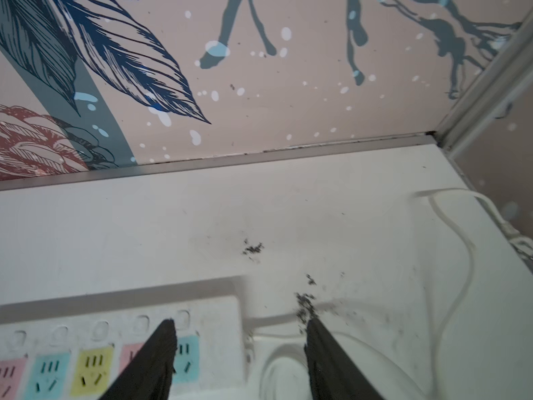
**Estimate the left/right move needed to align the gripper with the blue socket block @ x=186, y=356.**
Maybe 5.3 centimetres to the left.

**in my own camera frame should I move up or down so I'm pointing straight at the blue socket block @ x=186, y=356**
Camera frame says down.

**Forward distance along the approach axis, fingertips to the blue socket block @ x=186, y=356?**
7.7 centimetres in the pointing direction.

